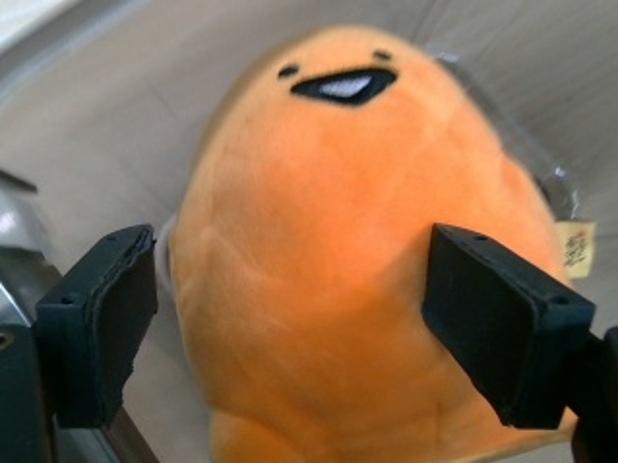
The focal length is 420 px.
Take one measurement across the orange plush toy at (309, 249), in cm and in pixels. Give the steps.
True size ~ 9.6 cm
Edges: (169, 257), (555, 236)
Size in the image = sqrt((555 - 169)**2 + (257 - 236)**2) = 387 px
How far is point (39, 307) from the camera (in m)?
0.07
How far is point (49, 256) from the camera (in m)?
0.21
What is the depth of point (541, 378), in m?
0.07
